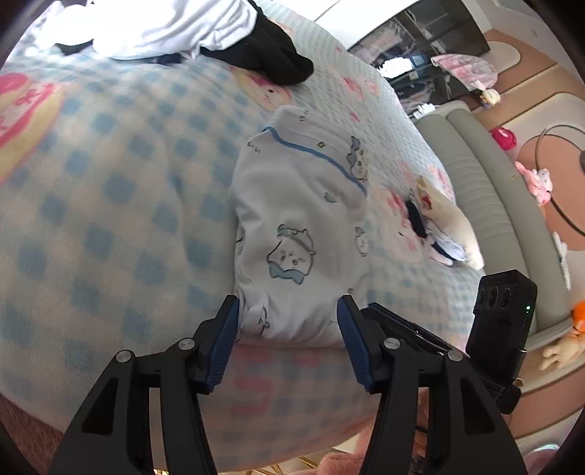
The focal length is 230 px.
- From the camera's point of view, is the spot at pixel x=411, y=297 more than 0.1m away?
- Yes.
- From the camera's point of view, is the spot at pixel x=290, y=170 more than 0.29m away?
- No.
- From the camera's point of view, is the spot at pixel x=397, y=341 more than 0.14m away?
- No.
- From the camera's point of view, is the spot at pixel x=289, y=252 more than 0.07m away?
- Yes.
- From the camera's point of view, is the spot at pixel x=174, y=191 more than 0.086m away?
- Yes.
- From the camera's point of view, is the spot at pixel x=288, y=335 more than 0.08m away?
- Yes.
